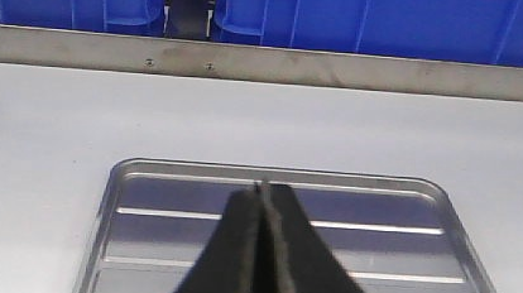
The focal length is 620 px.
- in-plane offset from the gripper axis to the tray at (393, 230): 0.09 m to the right, 0.18 m down
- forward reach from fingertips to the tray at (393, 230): 0.25 m
